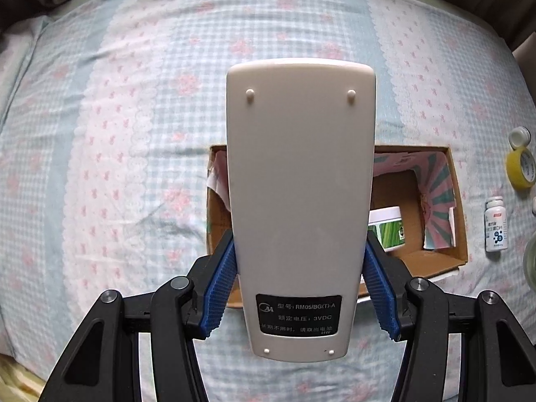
**The small green-label tub at (385, 227) from the remote at (299, 207), distance? (in inches) No need to be exact.**
10 inches

**Which object has the greater depth, the small green-label tub at (385, 227) or the remote at (299, 207)?**
The small green-label tub

**For my lab report, what is the width of the remote at (299, 207)? (in inches) No need to be exact.**
2 inches

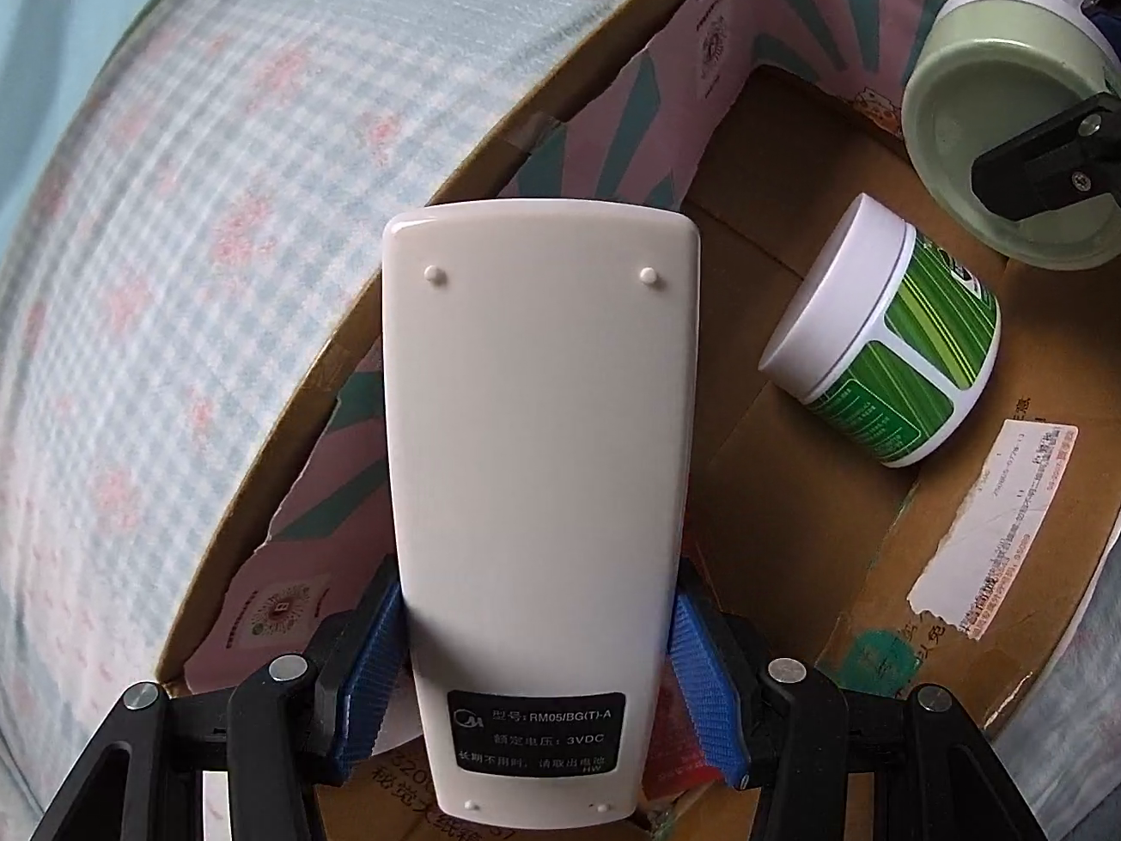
**The green-striped white jar at (884, 347) from the white remote control at (540, 459), distance? (in inches) No need to be exact.**
4 inches

**For my lab report, what is the width of the white remote control at (540, 459)? (in inches) No need to be exact.**
2 inches

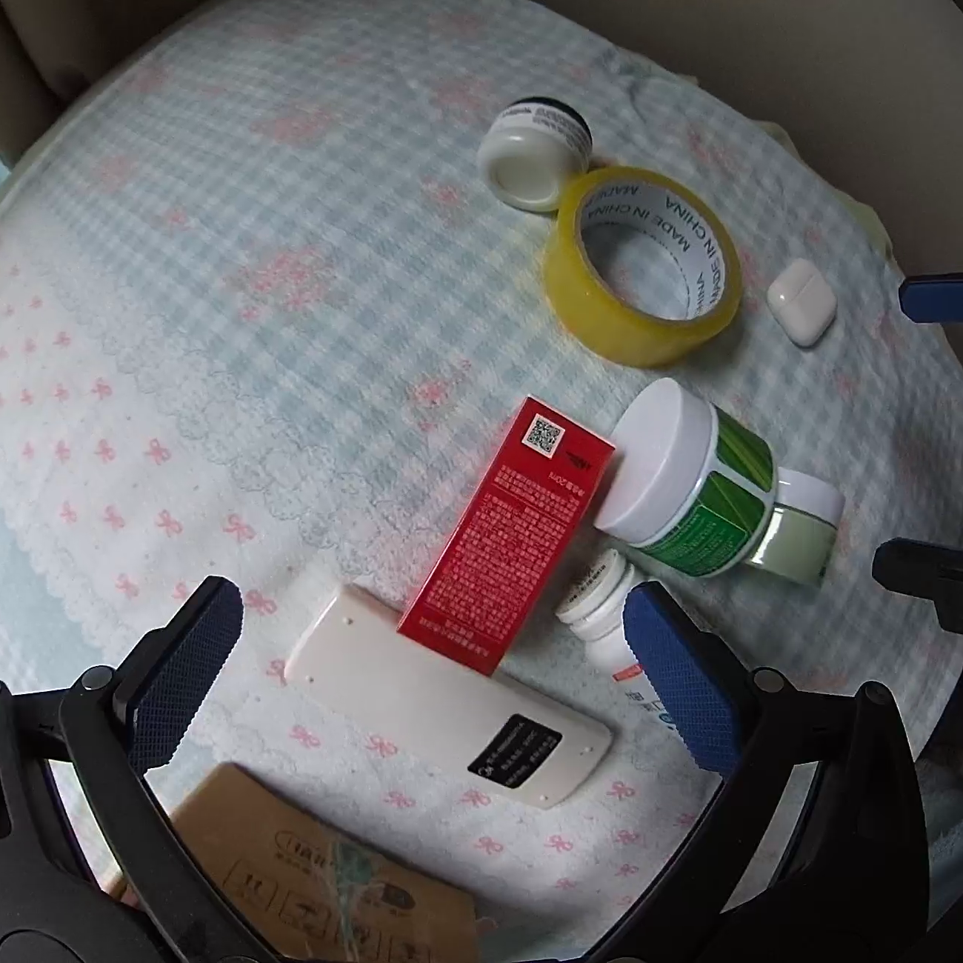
**The white remote at (458, 704) from the small white pot at (535, 152), distance? (in inches) No need to be exact.**
11 inches

